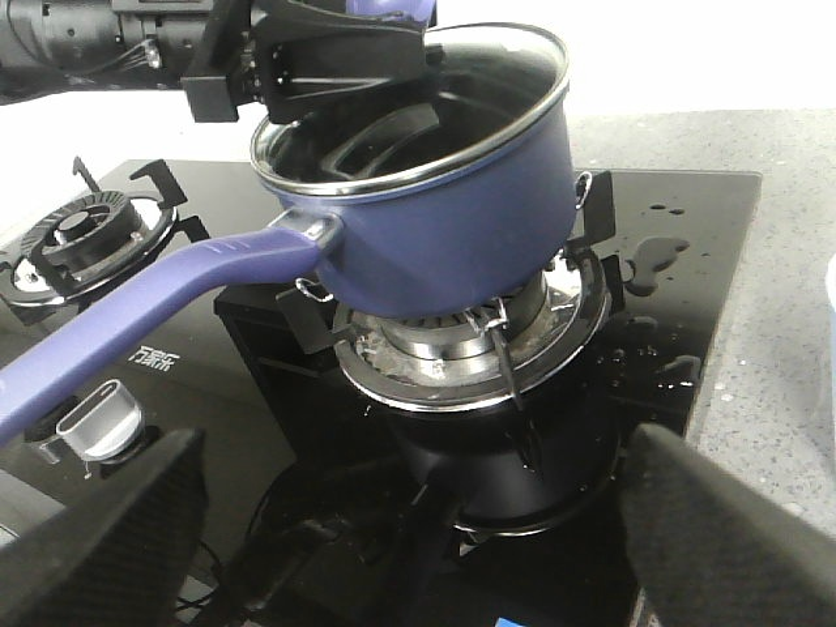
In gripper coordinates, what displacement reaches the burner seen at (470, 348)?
right 29 mm; down 78 mm; forward 223 mm
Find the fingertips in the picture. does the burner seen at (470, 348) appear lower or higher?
higher
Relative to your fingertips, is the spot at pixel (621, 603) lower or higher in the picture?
lower
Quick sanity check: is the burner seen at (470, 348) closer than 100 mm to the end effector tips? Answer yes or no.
no
